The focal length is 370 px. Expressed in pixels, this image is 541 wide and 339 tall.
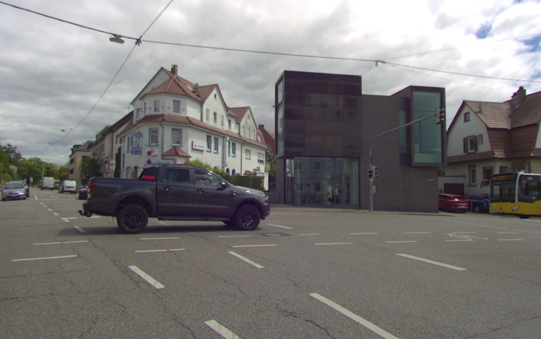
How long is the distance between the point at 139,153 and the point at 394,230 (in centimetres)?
2982

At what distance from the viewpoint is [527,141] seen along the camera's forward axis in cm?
3089

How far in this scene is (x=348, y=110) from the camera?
91.0 ft

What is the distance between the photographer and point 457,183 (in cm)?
3572

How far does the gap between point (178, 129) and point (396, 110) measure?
67.3 ft

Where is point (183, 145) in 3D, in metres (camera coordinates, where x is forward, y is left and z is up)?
(36.78, 8.73, 2.29)

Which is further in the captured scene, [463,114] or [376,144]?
[463,114]

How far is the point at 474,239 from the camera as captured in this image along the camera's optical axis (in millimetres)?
10687

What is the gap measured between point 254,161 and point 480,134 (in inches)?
1153

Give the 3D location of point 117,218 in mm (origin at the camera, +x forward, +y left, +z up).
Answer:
(9423, 3899, -1199)

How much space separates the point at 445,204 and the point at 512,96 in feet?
50.9

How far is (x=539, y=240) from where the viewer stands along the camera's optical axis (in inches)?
440

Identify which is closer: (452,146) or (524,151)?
(524,151)

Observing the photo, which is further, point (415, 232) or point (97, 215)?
point (415, 232)

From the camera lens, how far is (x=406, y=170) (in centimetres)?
2891

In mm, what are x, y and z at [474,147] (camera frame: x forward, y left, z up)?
(34776, -19289, 2071)

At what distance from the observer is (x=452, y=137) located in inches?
1493

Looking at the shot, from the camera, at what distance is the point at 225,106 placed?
45.4 m

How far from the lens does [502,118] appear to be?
112 ft

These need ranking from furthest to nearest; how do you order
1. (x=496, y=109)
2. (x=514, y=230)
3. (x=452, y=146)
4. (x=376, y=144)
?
(x=452, y=146) > (x=496, y=109) > (x=376, y=144) > (x=514, y=230)

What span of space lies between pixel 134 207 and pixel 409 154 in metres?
24.2

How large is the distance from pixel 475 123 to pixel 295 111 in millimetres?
19136

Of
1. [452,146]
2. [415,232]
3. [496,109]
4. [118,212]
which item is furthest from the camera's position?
[452,146]
